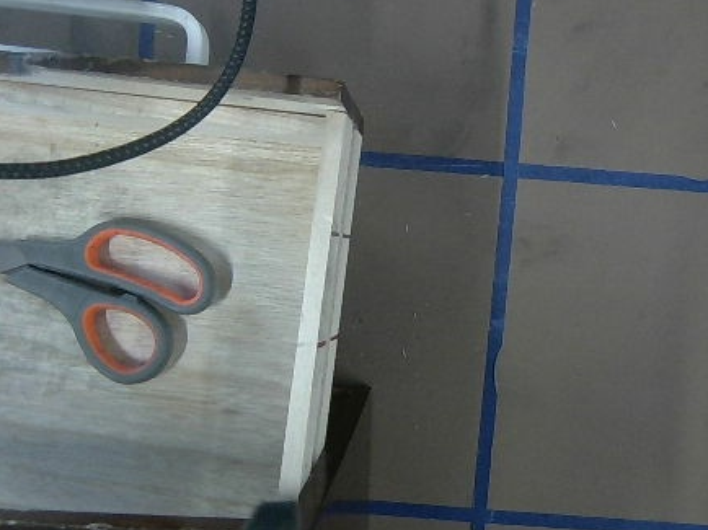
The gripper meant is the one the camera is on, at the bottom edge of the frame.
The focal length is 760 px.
* **the scissors at [75, 274] offset from fingertips:** Left: 21 centimetres, up: 2 centimetres and forward: 22 centimetres.
